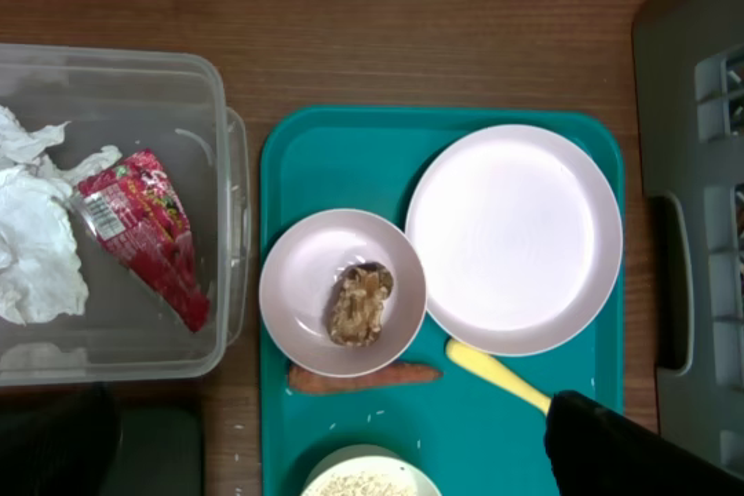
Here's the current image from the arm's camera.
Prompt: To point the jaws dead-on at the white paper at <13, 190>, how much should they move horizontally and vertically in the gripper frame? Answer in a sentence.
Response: Move 21.9cm left and 2.5cm down.

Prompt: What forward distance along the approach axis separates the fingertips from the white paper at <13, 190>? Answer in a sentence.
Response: It's 21.6cm.

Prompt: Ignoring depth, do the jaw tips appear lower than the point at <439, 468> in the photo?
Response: No.

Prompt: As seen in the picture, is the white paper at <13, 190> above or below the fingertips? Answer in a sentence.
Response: In the picture, the white paper at <13, 190> is above the fingertips.

